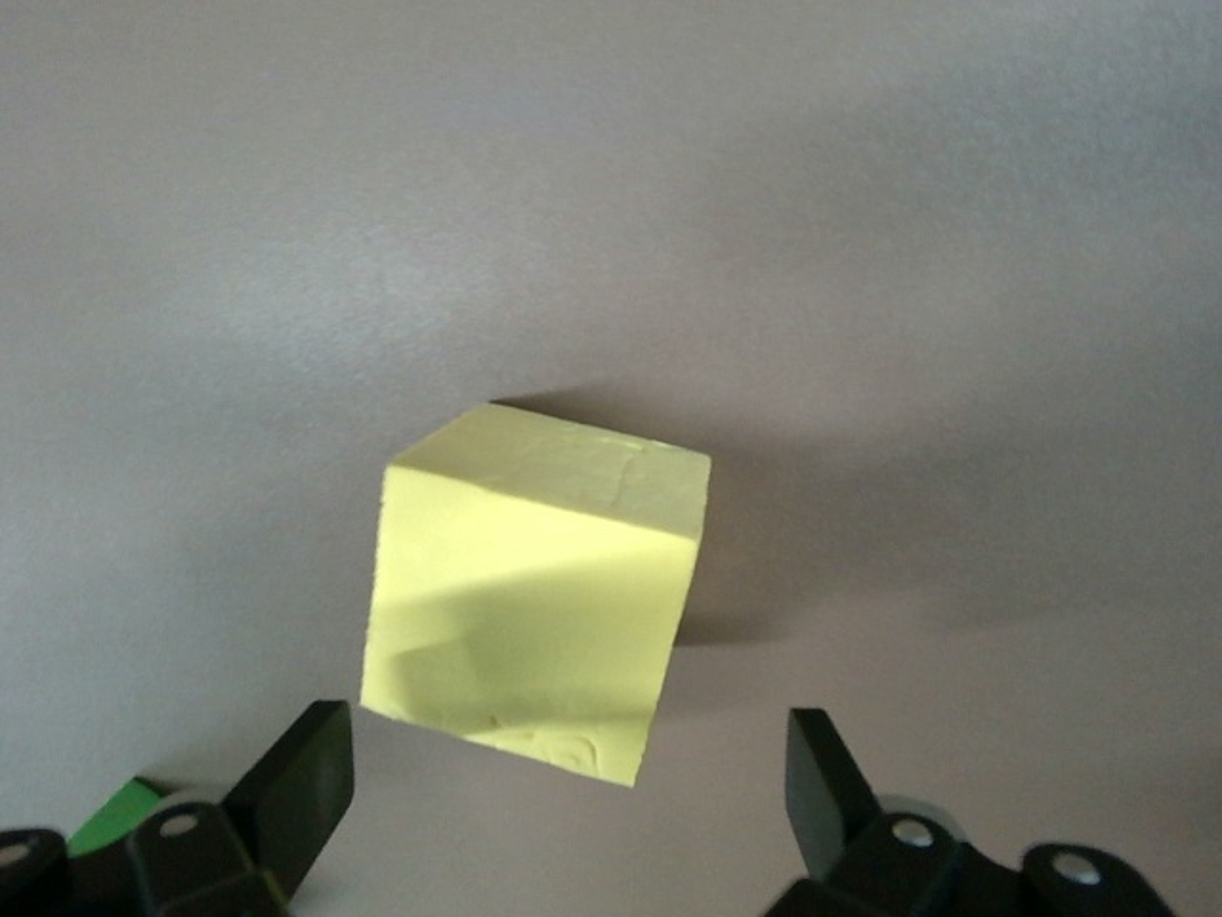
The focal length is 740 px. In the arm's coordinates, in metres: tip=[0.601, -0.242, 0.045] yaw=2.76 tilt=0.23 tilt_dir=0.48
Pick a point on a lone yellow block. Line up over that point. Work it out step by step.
Lone yellow block: pixel (537, 595)
Spot straight below the gripper: (570, 746)
Gap right in the image ≈ -0.003 m
Gap up in the image ≈ 0.041 m
Image right, in the arm's axes = (cos(yaw), sin(yaw)) = (cos(2.76), sin(2.76)) = (-0.928, 0.372)
Image up, in the arm's axes = (-sin(yaw), cos(yaw)) = (-0.372, -0.928)
Move = gap right * image right + gap up * image up = -0.003 * (-0.928, 0.372) + 0.041 * (-0.372, -0.928) = (-0.012, -0.039) m
New position = tip + move = (0.601, -0.242) + (-0.012, -0.039) = (0.589, -0.281) m
Length of the move = sqrt((-0.012)^2 + (-0.039)^2) = 0.041 m
Lined up already (within 0.02 m)? 0.041 >= 0.02, so no
